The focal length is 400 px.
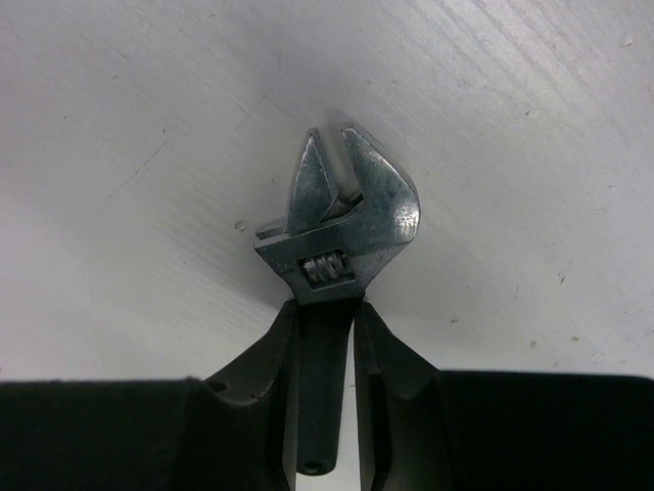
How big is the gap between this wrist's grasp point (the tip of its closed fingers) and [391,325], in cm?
2.5

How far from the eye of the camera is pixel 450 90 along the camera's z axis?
0.329ft

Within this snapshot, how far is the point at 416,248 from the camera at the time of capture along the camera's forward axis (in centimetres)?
12.9

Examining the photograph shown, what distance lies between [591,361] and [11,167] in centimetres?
21.5

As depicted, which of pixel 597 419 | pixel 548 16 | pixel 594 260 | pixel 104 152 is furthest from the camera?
pixel 594 260

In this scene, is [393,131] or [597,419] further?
[393,131]

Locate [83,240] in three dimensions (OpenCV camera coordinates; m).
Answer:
(-0.080, -0.002, 0.129)

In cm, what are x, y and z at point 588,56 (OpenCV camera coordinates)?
(6.2, -4.6, 9.5)

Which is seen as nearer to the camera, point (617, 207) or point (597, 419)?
point (597, 419)

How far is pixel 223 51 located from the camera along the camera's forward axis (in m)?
0.10

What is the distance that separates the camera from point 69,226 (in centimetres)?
12.6

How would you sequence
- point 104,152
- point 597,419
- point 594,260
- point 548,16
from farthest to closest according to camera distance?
point 594,260
point 104,152
point 548,16
point 597,419

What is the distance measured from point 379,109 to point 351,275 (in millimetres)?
52

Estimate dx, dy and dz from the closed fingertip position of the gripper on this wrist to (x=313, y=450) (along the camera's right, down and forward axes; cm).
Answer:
(-0.5, 5.6, 0.8)

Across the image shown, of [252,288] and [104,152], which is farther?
[252,288]

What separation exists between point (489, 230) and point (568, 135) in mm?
34

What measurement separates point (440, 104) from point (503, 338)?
0.314 feet

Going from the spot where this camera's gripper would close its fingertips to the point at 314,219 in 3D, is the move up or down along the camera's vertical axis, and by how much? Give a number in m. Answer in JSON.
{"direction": "up", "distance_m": 0.032}

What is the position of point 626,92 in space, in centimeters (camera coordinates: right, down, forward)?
(7.4, -3.9, 10.0)

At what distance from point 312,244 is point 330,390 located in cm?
6.0

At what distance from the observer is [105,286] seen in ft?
0.46

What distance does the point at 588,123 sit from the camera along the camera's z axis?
105 mm

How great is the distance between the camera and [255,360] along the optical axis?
0.09 m

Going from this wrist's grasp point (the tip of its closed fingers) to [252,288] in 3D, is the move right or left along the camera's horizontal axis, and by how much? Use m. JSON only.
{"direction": "left", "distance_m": 0.026}

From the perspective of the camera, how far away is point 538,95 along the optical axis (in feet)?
0.33

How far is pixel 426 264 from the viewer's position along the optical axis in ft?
0.44

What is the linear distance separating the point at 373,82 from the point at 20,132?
0.10 metres
